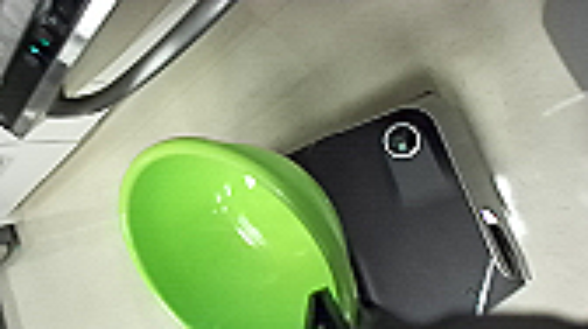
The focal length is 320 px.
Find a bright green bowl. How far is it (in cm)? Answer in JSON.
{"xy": [211, 239], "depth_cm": 18.2}
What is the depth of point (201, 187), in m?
0.173
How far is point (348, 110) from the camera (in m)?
0.829
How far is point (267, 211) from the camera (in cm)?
17.8
